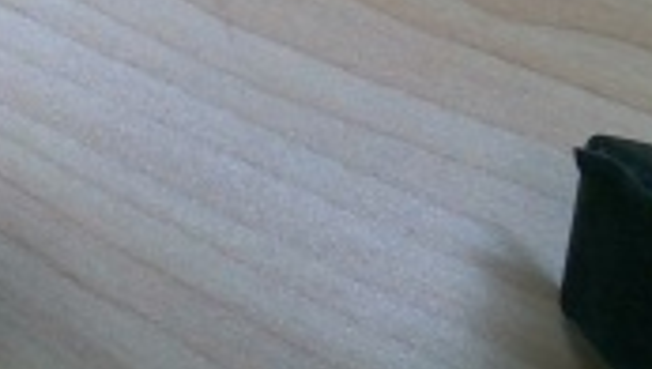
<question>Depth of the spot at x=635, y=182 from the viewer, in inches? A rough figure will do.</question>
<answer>Approximately 3 inches.</answer>
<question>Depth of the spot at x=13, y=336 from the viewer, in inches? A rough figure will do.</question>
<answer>Approximately 4 inches.</answer>
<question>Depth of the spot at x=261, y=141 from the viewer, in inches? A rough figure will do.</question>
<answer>Approximately 4 inches.</answer>
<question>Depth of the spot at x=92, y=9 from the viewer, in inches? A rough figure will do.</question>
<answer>Approximately 5 inches.</answer>
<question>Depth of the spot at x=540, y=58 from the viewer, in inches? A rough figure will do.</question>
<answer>Approximately 5 inches.</answer>
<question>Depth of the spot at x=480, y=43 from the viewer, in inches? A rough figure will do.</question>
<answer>Approximately 5 inches.</answer>
